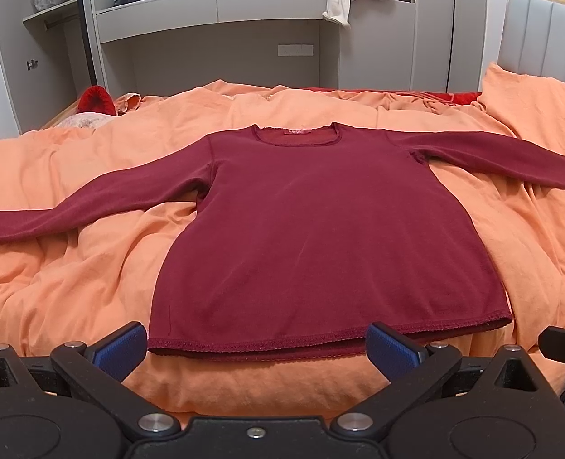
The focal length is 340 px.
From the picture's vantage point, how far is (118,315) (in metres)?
0.355

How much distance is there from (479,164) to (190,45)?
7.290 feet

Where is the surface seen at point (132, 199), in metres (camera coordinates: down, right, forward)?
(-0.051, -0.243, 0.512)

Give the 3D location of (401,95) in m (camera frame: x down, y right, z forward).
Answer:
(-0.628, 0.561, 1.428)

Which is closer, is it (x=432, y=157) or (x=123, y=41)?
(x=432, y=157)

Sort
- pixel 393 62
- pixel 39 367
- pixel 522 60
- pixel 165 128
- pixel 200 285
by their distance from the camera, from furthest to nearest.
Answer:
1. pixel 393 62
2. pixel 522 60
3. pixel 165 128
4. pixel 200 285
5. pixel 39 367

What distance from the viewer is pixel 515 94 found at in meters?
0.803

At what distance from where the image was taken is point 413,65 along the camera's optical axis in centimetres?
184.8

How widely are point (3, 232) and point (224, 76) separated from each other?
2229 mm

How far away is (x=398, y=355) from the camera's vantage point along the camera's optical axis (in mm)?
111

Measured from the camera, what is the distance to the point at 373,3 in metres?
1.594

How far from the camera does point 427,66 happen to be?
6.063ft

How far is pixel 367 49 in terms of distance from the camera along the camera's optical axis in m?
1.781

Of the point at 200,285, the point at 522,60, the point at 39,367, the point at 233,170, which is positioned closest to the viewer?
the point at 39,367

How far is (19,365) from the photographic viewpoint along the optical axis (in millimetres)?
66

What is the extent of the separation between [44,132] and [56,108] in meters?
1.470

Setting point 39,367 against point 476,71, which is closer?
point 39,367

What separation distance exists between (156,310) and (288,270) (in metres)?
0.151

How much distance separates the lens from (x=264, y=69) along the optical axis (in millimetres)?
2308

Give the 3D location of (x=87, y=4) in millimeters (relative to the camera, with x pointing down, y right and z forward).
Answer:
(-1251, -1031, 1307)

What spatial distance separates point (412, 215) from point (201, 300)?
0.933 ft

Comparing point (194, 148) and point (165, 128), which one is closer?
point (194, 148)

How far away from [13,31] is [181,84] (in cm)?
133.0
